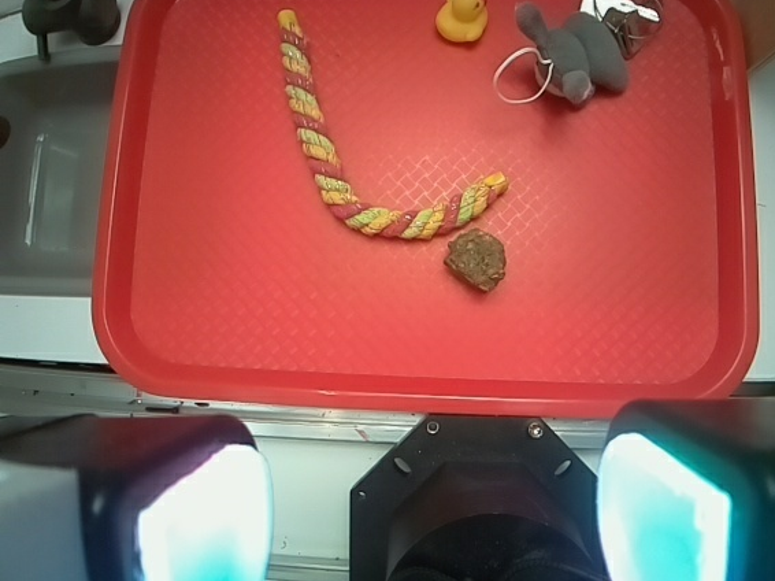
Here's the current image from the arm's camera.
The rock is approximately 36 mm in width.
